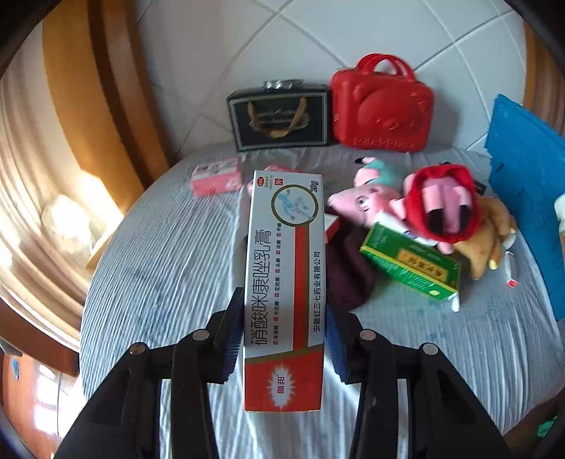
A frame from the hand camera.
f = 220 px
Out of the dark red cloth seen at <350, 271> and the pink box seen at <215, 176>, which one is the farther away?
pink box
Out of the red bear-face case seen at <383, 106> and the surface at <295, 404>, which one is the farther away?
red bear-face case seen at <383, 106>
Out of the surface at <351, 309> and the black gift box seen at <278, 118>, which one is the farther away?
black gift box seen at <278, 118>
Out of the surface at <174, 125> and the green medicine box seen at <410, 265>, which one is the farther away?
surface at <174, 125>
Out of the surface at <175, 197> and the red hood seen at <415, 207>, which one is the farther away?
surface at <175, 197>
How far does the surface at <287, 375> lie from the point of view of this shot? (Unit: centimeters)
8.8
